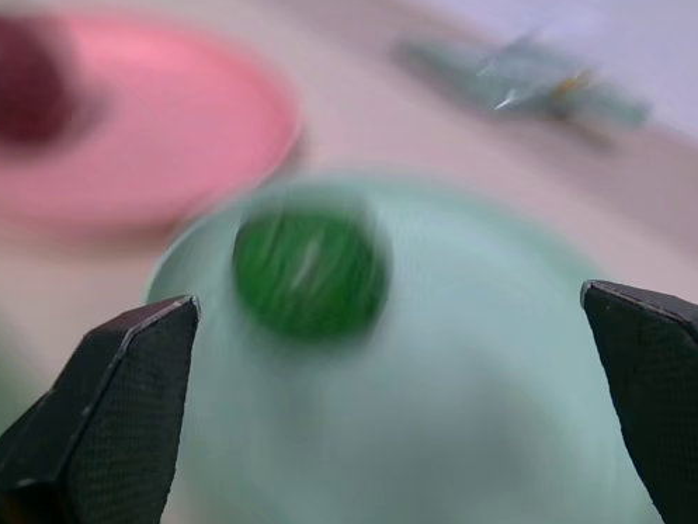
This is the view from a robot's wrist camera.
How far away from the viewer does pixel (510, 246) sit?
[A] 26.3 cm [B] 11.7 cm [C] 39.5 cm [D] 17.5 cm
[A] 26.3 cm
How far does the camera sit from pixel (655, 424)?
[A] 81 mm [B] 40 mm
[A] 81 mm
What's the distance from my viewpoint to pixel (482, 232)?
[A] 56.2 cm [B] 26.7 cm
[B] 26.7 cm
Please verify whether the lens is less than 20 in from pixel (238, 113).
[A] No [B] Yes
[B] Yes
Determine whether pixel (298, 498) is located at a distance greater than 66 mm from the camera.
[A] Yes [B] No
[A] Yes
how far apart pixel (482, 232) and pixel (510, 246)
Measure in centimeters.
1.5 cm
